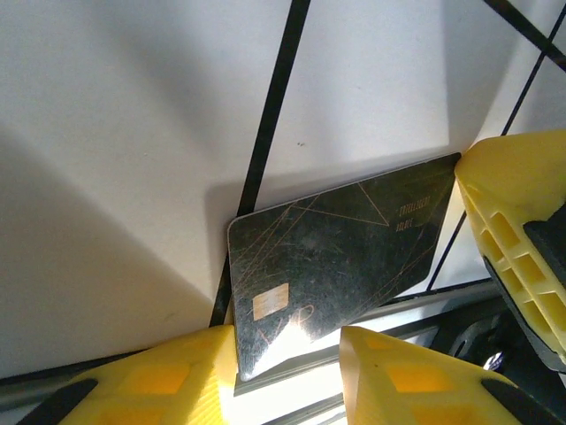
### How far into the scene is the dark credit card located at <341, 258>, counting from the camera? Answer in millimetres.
It's 103 millimetres away.

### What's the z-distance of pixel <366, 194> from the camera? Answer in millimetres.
About 97 millimetres from the camera.

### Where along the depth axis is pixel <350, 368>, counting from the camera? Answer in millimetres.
I'd say 81 millimetres.

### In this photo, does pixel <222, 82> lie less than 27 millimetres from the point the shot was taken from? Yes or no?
No.

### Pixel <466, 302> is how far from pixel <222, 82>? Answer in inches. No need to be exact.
They're about 7 inches apart.

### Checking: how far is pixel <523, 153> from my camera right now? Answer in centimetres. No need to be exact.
Around 10 centimetres.

